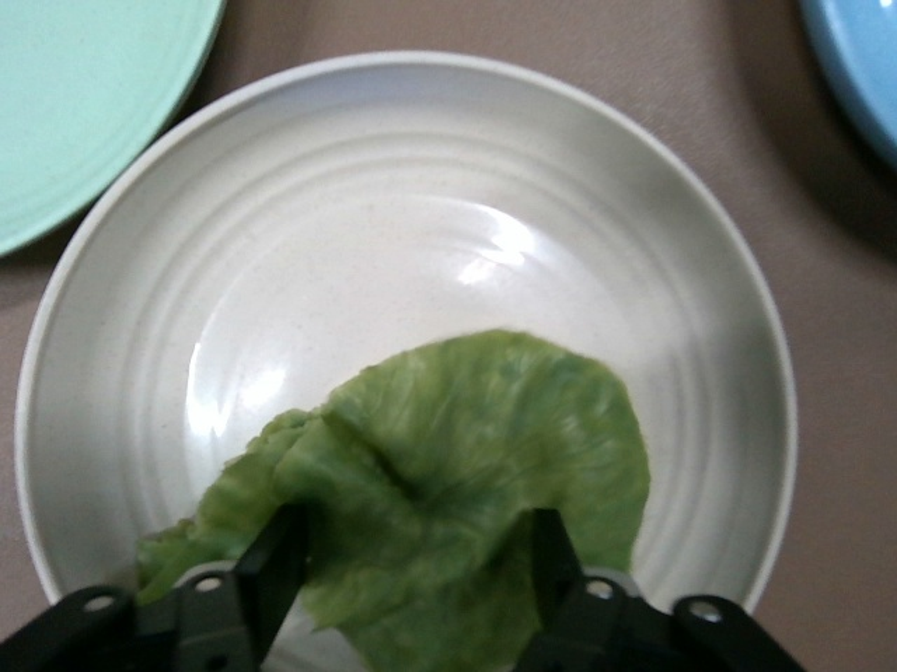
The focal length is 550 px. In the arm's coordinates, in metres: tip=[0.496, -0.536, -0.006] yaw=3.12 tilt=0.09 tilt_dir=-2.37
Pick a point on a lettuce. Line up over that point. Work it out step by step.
Lettuce: pixel (449, 475)
Going straight down, the gripper lands at: (418, 547)
Gap right in the picture: about 0.008 m
Gap up in the picture: about 0.028 m
Picture right, in the arm's axes = (cos(yaw), sin(yaw)) = (cos(3.12), sin(3.12)) = (-1.000, 0.022)
Picture up, in the arm's axes = (-sin(yaw), cos(yaw)) = (-0.022, -1.000)
Move = gap right * picture right + gap up * picture up = 0.008 * (-1.000, 0.022) + 0.028 * (-0.022, -1.000) = (-0.009, -0.028) m
Target = tip + move = (0.496, -0.536) + (-0.009, -0.028) = (0.487, -0.564) m
Length of the move = sqrt((-0.009)^2 + (-0.028)^2) = 0.029 m
Already lined up (within 0.02 m)? 0.029 >= 0.02, so no
